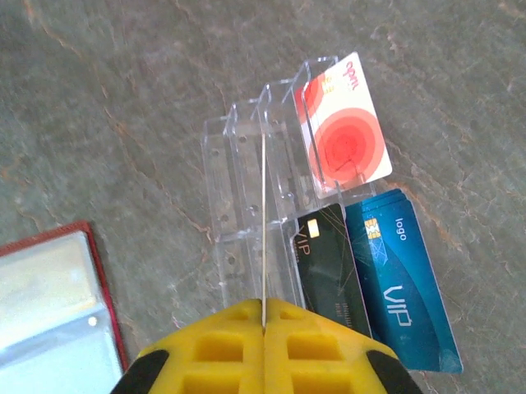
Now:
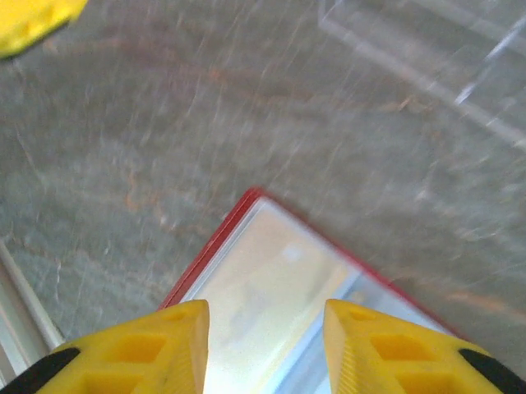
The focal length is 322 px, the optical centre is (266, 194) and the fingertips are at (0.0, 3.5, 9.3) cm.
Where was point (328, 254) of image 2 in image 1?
[94, 288]
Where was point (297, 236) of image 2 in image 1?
[86, 269]
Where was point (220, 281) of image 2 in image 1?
[22, 265]
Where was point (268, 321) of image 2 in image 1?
[33, 304]
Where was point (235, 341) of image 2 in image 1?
[5, 305]
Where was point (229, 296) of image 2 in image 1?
[21, 277]
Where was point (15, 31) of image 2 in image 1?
out of view
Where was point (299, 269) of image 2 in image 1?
[72, 287]
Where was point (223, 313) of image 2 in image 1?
[9, 285]
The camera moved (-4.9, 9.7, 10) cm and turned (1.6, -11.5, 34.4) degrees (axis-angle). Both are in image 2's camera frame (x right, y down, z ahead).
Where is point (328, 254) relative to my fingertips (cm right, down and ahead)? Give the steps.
Same point in image 1: (94, 288)
Lens distortion: small
With the camera's turn undone = (94, 288) rotated by (-1.6, 11.5, -34.4) degrees = (244, 350)
Parallax in y = 350 - 254 = 96 px
Pixels from centre = 350 - 194 = 156 px
Depth = (focal length × move down - pixels from centre × move ahead) / parallax = (322 × 9.7 - 156 × 10) / 96 = (3123.4 - 1560) / 96 = 1563.4 / 96 = 16.3 cm
Right of the camera = (x - centre x) × depth / focal length = (328 - 266) × 16.3 / 322 = 3.1 cm
Down from the camera = (y - centre y) × depth / focal length = (254 - 194) × 16.3 / 322 = 3.0 cm
Offset = (right, down, depth) - fingertips = (3.1, 3.0, 16.3) - (0.0, 3.5, 9.3) = (3.1, -0.5, 7.0) cm
Would closing now pinch that exact spot? no
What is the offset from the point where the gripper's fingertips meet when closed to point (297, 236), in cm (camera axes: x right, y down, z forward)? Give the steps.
Same point in image 1: (86, 269)
Lens distortion: small
With the camera's turn undone = (86, 269) rotated by (-1.6, 11.5, -34.4) degrees = (228, 338)
Parallax in y = 338 - 236 = 102 px
Pixels from centre = 338 - 194 = 144 px
Depth = (focal length × move down - pixels from centre × move ahead) / parallax = (322 × 9.7 - 144 × 10) / 102 = (3123.4 - 1440) / 102 = 1683.4 / 102 = 16.5 cm
Right of the camera = (x - centre x) × depth / focal length = (297 - 266) × 16.5 / 322 = 1.6 cm
Down from the camera = (y - centre y) × depth / focal length = (236 - 194) × 16.5 / 322 = 2.2 cm
Offset = (right, down, depth) - fingertips = (1.6, 2.2, 16.5) - (0.0, 3.5, 9.3) = (1.6, -1.3, 7.2) cm
Would closing now pinch that exact spot? no
